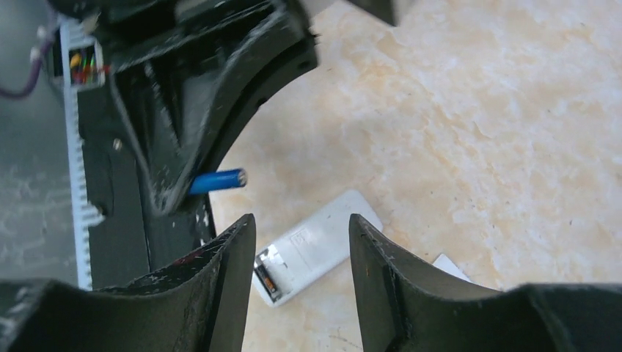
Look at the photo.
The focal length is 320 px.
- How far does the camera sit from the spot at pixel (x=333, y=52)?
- Maybe 15 inches.
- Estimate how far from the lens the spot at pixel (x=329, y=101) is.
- The spot at pixel (x=329, y=101) sits about 14 inches away.
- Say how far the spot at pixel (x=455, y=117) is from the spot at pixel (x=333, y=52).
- Around 6 inches.
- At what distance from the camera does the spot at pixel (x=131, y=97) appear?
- Close to 7 inches.
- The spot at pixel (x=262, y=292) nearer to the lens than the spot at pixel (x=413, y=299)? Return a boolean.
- False
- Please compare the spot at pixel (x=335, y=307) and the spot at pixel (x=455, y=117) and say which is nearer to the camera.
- Going with the spot at pixel (x=335, y=307).
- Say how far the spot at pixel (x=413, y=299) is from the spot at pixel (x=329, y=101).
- About 13 inches.
